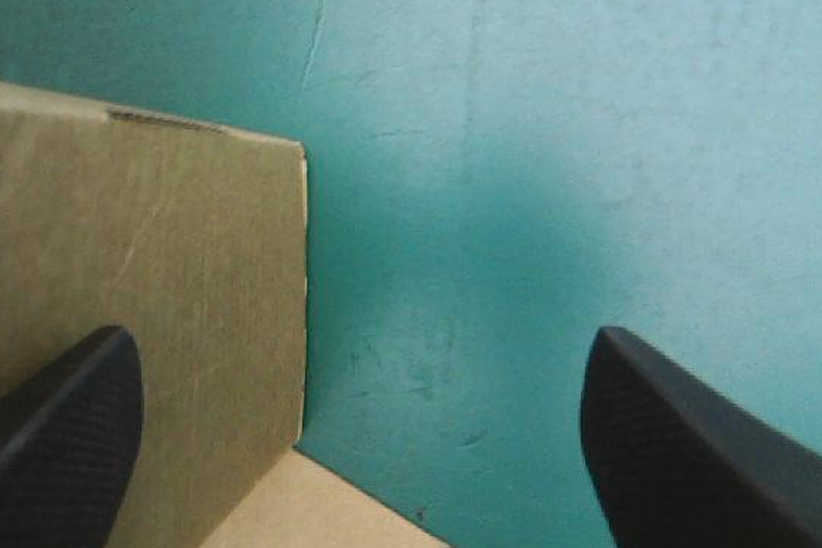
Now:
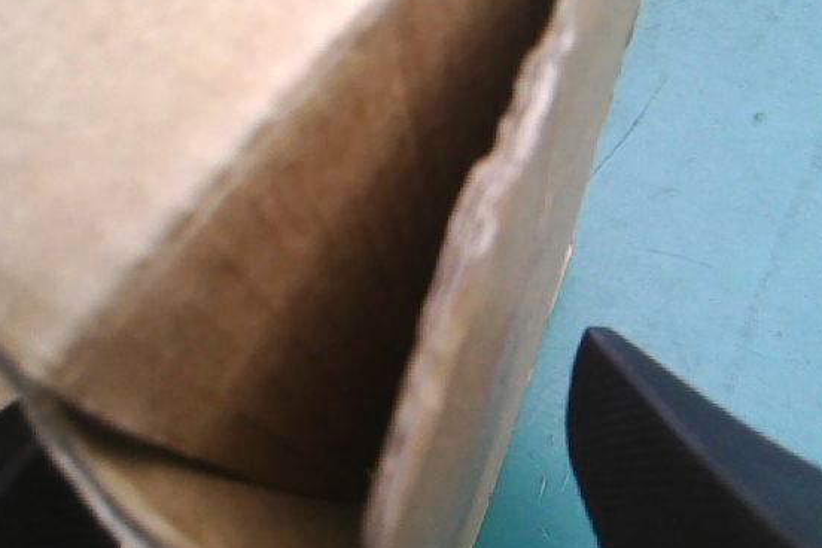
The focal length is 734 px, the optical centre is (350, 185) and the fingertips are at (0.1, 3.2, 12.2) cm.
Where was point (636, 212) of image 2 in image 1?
[350, 107]
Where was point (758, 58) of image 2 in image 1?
out of view
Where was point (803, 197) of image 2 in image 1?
[478, 35]
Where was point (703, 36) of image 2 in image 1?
out of view
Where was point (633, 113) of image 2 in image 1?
[312, 10]
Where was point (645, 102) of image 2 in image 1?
out of view
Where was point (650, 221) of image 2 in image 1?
[361, 110]
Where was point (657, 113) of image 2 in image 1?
[333, 1]
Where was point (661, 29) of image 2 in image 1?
out of view
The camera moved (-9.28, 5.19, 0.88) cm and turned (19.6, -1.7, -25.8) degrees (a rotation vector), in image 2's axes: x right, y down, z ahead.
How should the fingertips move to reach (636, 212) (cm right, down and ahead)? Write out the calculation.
In image 1: (350, 107)
Lens distortion: small
With the camera's turn undone = (350, 107) rotated by (-19.6, 1.7, 25.8) degrees = (349, 366)
Disparity in x = 349 - 636 = -287 px
Pixels from centre = 349 - 350 = -1 px
Depth = (focal length · move right - pixels from centre · move ahead) / disparity = (734 · (-9.28) - (-1) · 0.88) / (-287) = (-6811.52 - (-0.88)) / (-287) = -6810.64 / (-287) = 23.7 cm
Right of the camera = (x - centre x) · depth / focal length = (636 - 350) · 23.7 / 734 = 9.2 cm
Down from the camera = (y - centre y) · depth / focal length = (212 - 185) · 23.7 / 734 = 0.9 cm
Offset = (right, down, depth) - fingertips = (9.2, 0.9, 23.7) - (0.1, 3.2, 12.2) = (9.1, -2.3, 11.5) cm
If I closed now, would that point be between the fingertips? no
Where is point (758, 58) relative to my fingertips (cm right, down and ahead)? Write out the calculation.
In image 1: out of view, so can't triangulate
Depth ≈ 24.9 cm
Right of the camera = (x - centre x) · depth / focal length = (758 - 350) · 24.9 / 734 = 13.8 cm
Down from the camera = (y - centre y) · depth / focal length = (58 - 185) · 24.9 / 734 = -4.3 cm
Offset = (right, down, depth) - fingertips = (13.8, -4.3, 24.9) - (0.1, 3.2, 12.2) = (13.7, -7.5, 12.7) cm
If I closed now, would that point be between the fingertips? no
